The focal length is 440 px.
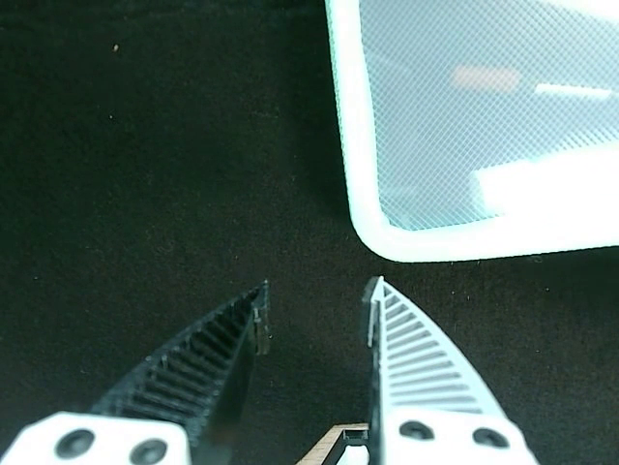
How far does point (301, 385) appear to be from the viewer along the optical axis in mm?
222

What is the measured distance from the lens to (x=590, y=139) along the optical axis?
0.186 meters

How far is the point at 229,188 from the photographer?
0.205m

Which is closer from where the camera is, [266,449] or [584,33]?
[584,33]

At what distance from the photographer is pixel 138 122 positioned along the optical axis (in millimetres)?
202

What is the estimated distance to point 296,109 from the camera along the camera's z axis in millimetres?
196

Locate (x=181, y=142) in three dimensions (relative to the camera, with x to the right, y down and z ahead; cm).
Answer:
(-5.9, -4.1, 20.2)

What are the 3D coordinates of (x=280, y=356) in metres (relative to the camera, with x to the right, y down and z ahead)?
(-0.015, 0.062, 0.219)

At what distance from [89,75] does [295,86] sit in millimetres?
94

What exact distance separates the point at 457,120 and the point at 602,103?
0.194 feet

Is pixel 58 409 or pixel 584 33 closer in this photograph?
pixel 584 33

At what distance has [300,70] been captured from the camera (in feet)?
0.630

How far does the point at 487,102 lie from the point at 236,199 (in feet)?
0.389

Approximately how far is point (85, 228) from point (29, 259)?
0.034 m

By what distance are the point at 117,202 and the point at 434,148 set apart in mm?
150

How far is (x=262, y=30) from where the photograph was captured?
0.190 m

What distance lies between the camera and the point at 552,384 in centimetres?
21.2

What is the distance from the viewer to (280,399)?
0.224 meters

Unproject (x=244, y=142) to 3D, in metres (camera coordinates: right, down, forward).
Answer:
(-0.030, -0.041, 0.200)

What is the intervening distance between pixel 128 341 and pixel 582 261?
0.729 ft
